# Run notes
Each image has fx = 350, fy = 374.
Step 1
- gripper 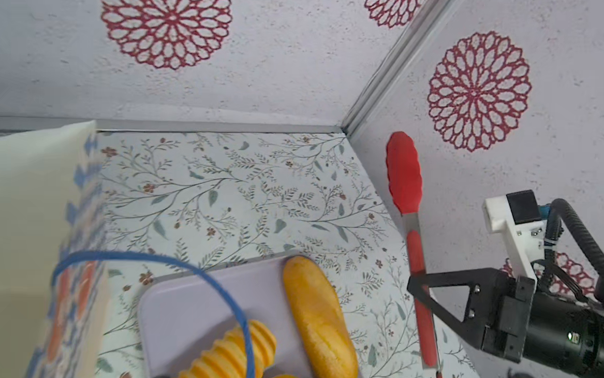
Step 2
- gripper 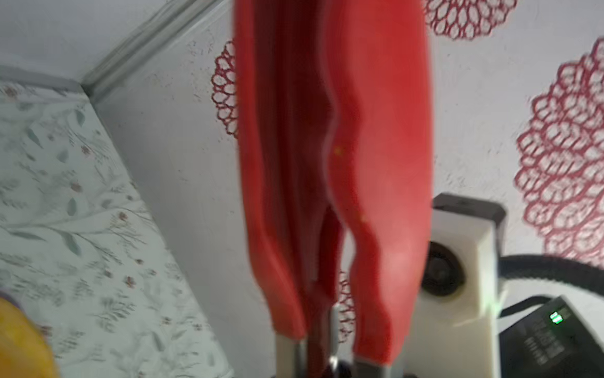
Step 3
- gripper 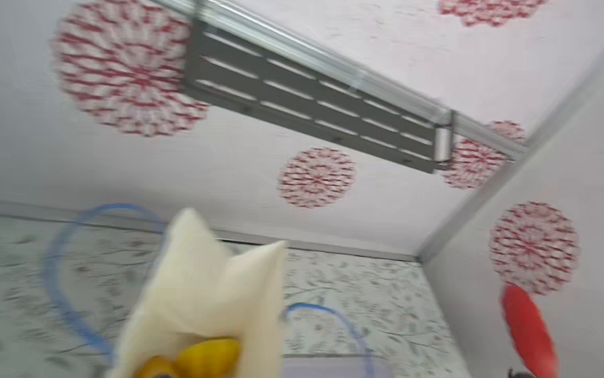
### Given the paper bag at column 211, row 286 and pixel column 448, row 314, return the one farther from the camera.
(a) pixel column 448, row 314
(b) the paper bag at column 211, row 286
a

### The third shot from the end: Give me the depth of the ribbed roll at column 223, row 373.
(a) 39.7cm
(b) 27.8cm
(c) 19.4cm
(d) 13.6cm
a

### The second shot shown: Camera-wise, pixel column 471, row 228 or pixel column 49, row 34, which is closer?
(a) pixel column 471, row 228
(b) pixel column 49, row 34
a

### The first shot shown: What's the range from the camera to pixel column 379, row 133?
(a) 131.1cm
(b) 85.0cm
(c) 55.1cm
b

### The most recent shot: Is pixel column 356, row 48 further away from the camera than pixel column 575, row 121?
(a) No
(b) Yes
a

